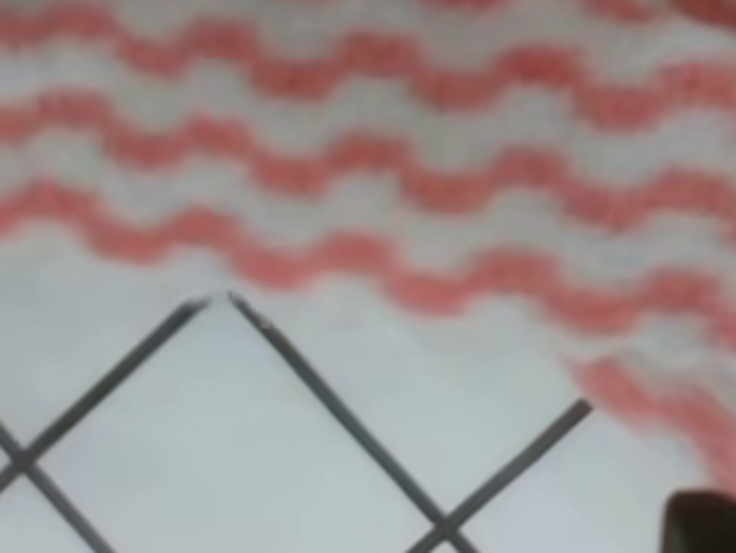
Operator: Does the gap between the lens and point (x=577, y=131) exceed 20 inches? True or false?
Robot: False.
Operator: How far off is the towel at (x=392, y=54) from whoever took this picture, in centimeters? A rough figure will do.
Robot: The depth is 20 centimeters.
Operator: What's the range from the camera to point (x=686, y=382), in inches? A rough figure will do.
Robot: Roughly 8 inches from the viewpoint.
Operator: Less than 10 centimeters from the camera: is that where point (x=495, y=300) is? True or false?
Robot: False.
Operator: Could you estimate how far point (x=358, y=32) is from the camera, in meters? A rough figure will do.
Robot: That's 0.20 meters.
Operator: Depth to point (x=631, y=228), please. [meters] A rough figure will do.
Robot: Depth: 0.20 meters.
